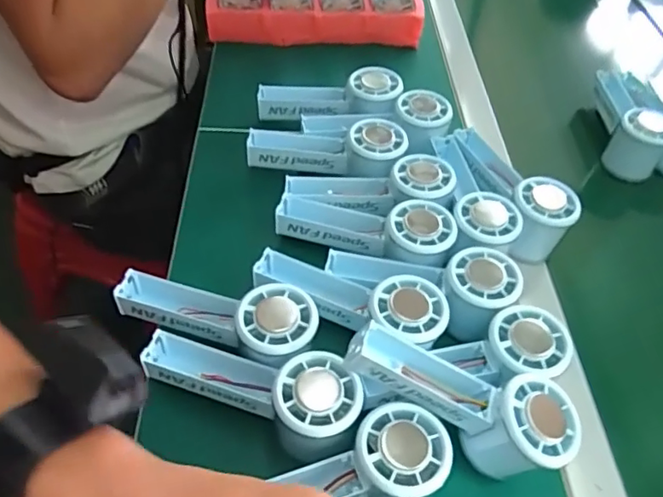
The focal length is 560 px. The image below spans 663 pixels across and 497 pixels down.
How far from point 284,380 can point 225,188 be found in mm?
356

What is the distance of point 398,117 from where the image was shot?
560 mm

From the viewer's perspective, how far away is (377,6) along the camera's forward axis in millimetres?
711

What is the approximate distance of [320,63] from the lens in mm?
737

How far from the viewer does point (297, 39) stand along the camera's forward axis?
2.364 ft

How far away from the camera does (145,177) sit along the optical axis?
2.371 feet

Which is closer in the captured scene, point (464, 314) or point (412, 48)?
point (464, 314)

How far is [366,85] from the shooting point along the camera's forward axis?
580mm

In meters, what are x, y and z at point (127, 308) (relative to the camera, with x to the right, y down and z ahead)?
(-0.153, 0.045, 0.417)

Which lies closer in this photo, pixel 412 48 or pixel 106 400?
pixel 106 400

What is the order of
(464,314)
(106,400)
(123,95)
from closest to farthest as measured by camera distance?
(106,400) < (464,314) < (123,95)

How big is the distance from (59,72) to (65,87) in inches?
0.79

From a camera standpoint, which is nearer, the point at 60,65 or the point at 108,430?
the point at 108,430

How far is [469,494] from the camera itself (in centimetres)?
39.4

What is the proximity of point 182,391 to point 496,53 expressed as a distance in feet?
5.597

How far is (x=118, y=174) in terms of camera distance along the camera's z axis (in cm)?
72.4

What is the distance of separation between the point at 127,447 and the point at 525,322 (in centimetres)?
27.5

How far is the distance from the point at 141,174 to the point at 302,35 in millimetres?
276

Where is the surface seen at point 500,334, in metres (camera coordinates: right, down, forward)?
(0.121, 0.061, 0.397)

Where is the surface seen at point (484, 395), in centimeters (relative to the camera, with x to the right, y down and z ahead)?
(10.1, 9.7, 36.8)

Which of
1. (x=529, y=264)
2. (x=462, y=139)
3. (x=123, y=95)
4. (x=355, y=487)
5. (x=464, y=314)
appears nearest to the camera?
(x=355, y=487)

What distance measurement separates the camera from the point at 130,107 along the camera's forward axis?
2.414 ft

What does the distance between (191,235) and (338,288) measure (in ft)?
1.081
